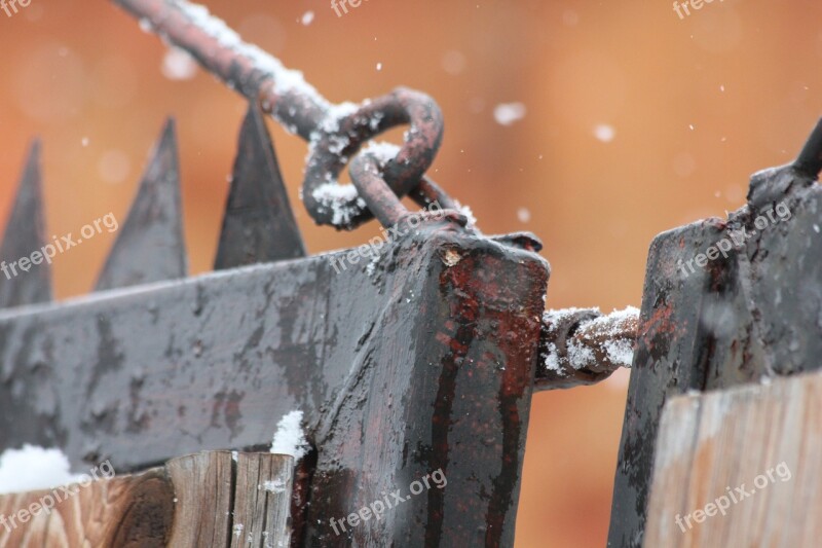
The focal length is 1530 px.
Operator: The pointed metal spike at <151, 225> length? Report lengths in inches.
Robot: 2.4 in.
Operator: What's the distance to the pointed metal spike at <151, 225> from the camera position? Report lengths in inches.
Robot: 22.1 in.
